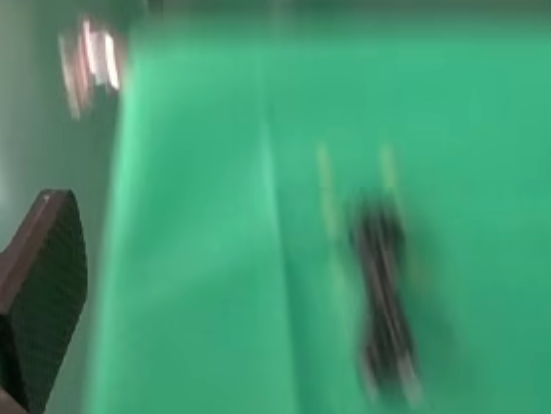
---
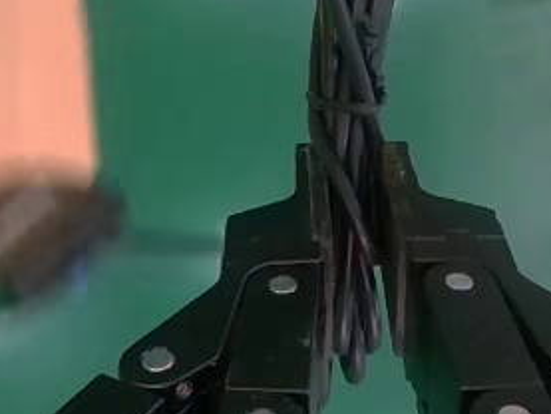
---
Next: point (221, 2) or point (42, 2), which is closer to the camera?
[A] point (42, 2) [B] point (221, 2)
A
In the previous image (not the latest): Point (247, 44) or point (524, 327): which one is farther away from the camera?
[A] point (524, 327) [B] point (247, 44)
B
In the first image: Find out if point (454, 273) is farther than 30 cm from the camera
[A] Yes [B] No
A
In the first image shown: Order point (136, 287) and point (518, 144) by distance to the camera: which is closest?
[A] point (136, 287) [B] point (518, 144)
A
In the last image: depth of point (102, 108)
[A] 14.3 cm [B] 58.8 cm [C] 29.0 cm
B
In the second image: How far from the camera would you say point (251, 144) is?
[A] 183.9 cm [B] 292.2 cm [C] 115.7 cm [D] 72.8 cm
D
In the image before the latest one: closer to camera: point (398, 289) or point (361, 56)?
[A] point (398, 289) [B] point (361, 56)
A
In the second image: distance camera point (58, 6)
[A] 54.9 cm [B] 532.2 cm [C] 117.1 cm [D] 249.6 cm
A
